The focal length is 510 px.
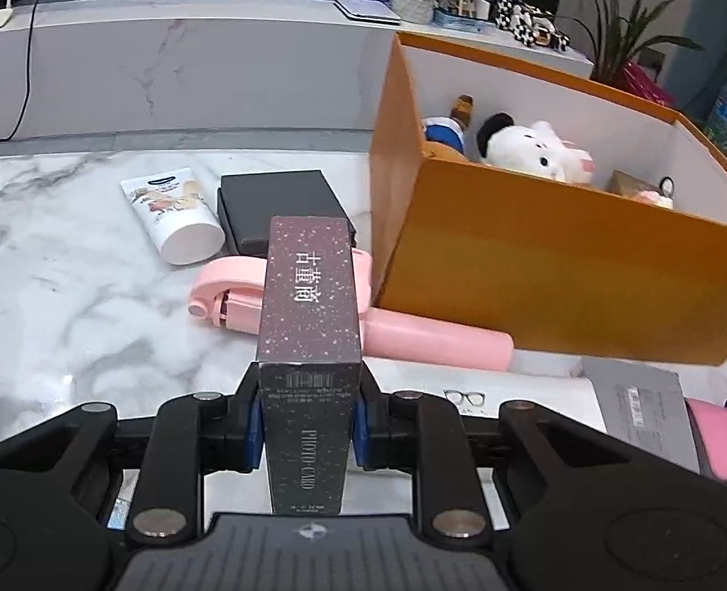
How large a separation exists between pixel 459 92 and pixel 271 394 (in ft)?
1.182

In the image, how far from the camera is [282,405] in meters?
0.112

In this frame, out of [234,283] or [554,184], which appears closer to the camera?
[554,184]

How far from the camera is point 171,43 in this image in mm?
1031

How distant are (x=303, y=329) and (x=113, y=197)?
0.972ft

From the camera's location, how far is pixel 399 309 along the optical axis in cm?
28.4

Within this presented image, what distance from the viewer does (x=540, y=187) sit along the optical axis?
0.226 meters

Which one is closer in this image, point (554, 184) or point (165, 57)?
point (554, 184)

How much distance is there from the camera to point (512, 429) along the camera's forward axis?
91 mm

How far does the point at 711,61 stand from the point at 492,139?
2345 mm

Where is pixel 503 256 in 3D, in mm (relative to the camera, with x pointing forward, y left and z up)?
(254, -72, 19)

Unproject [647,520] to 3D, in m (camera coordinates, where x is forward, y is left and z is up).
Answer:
(0.058, -0.040, -0.032)

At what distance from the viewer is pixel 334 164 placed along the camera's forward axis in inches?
16.87

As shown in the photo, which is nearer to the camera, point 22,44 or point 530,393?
point 530,393

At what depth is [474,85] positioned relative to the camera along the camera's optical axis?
15.50 inches

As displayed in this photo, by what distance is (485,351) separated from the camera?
0.886ft

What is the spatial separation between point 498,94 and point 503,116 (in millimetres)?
20
